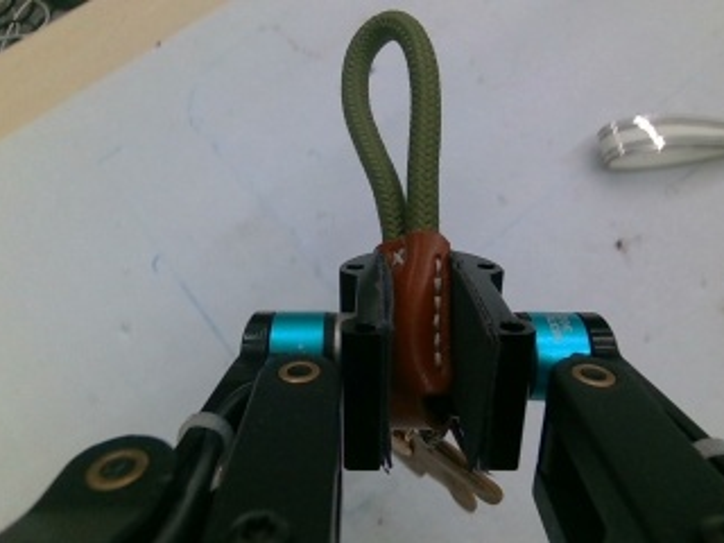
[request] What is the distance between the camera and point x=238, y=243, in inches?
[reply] 9.4
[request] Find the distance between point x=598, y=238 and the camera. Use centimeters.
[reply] 22.9
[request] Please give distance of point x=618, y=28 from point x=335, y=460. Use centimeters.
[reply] 29.9
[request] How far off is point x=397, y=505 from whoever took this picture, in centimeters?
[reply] 19.9
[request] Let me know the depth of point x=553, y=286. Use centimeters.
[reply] 22.3
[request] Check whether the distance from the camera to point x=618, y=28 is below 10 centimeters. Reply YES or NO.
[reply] NO
